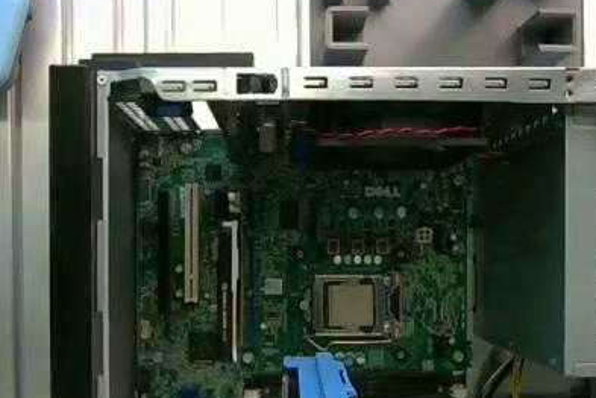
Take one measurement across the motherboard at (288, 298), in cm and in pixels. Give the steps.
Actual span ≈ 24.2 cm
Opposite edges: (140, 298), (466, 298)
Apparent span = 466 − 140 = 326 px
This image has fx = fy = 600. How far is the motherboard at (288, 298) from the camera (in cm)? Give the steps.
Distance from the camera = focal length × actual span ÷ apparent span = 600 × 24.2 ÷ 326 = 44.5 cm
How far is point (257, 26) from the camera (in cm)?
45.8
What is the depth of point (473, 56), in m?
0.455
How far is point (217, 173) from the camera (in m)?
0.441
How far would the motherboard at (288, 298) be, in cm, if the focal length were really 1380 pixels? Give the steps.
Distance from the camera = focal length × actual span ÷ apparent span = 1380 × 24.2 ÷ 326 = 102.4 cm
